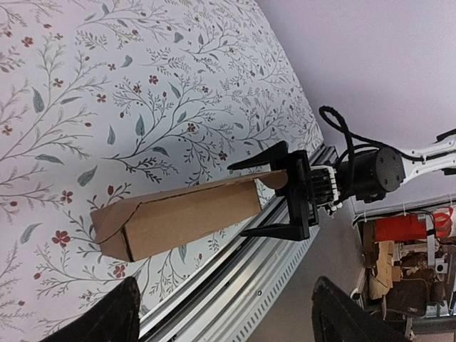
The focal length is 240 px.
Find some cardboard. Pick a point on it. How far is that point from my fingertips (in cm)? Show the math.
Where the fingertips would meet: at (226, 293), depth ≈ 9.3 cm
Cardboard: at (137, 228), depth ≈ 18.7 cm
Ahead = object depth - fingertip depth = 18.7 - 9.3 = 9.4 cm
Right of the fingertips ≈ -7.3 cm
Down from the fingertips ≈ -0.2 cm
Straight-line distance = √(ahead² + right² + down²) = √(9.4² + (-7.3)² + (-0.2)²) = 11.9 cm
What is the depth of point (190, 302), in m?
0.302
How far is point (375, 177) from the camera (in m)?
0.259
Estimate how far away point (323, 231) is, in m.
0.611
